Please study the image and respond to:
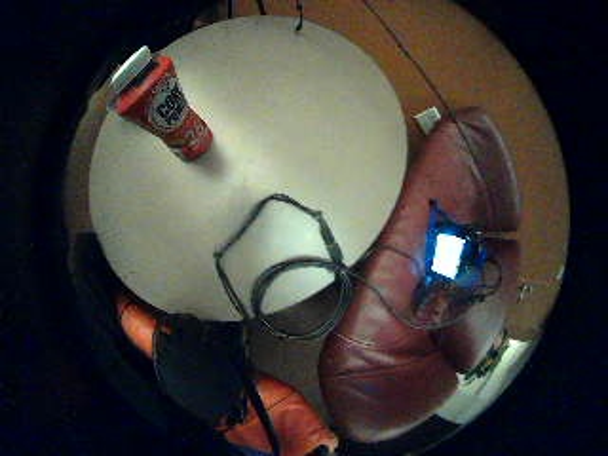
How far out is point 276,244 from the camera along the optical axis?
210 mm

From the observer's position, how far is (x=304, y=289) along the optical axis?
219 millimetres

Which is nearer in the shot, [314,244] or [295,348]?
[314,244]

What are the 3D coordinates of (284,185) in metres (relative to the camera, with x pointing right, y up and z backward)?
(-0.037, 0.052, -0.211)

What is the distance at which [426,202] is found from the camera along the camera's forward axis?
0.265m

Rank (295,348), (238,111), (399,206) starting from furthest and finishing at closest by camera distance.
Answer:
(295,348) → (399,206) → (238,111)

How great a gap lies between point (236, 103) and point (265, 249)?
0.259 meters

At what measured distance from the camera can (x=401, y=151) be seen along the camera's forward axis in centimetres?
27.0

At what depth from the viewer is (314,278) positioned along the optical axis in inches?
8.79

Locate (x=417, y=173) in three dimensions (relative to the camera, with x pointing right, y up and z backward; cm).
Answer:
(25.7, 10.9, -27.9)

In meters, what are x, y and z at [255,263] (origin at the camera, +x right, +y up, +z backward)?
(-0.079, -0.065, -0.201)

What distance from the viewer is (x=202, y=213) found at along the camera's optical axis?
181 millimetres

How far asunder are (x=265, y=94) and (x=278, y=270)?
0.308 m

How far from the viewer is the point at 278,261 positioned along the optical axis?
0.210 m

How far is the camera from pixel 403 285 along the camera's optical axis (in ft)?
0.788

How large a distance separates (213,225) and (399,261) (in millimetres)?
328

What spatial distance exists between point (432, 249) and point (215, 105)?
54.0 cm

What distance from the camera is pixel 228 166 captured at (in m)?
0.191

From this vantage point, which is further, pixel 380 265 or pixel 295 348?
pixel 295 348

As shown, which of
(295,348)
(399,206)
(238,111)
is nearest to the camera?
(238,111)

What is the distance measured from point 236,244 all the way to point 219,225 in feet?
0.123

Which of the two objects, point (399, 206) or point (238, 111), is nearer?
point (238, 111)

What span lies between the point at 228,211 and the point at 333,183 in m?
0.168
